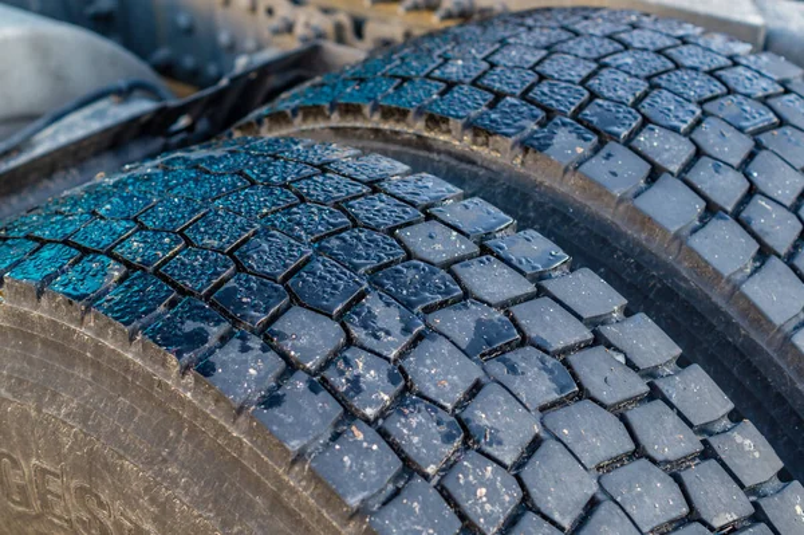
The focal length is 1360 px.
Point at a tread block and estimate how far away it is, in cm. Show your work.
Pixel: (473, 327)
Opposite edges: (428, 315), (517, 338)
Span in the image = √((517 − 428)² + (338 − 315)²) = 92 px
Actual span ≈ 4.6 cm
Depth = focal length × actual span / span in the image = 1360 × 4.6 / 92 = 68.0 cm
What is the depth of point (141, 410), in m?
0.667
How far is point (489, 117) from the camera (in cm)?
82.7
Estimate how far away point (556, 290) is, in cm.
71.7
